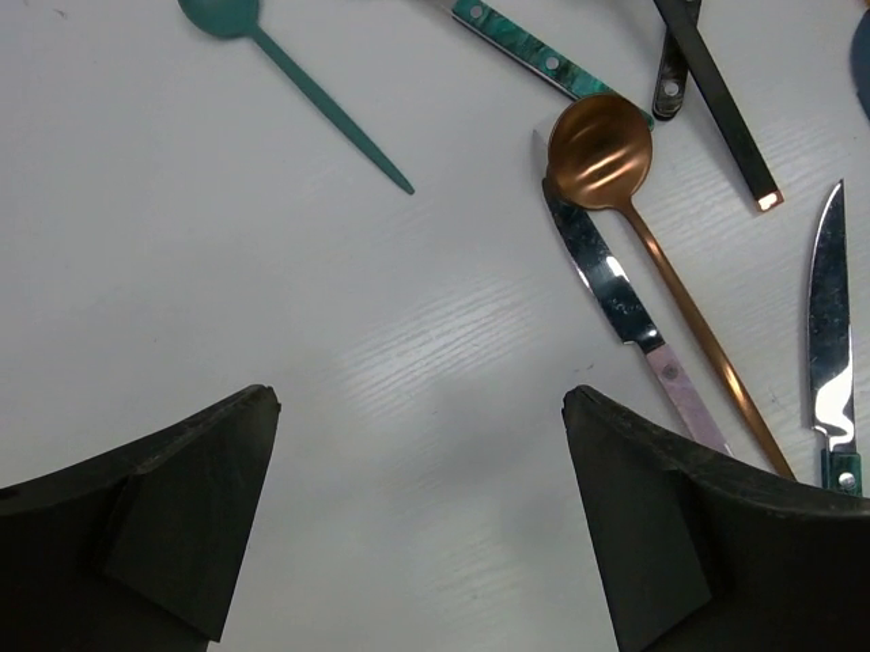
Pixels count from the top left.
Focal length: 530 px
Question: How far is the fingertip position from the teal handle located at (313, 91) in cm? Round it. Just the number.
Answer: 21

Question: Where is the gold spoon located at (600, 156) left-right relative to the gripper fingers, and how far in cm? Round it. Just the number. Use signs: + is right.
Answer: 8

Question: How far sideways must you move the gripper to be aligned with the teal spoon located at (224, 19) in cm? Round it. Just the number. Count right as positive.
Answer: -11

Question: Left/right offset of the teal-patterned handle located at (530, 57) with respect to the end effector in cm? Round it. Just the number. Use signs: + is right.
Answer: 5

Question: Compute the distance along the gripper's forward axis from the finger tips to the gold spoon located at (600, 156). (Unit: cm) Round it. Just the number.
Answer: 13

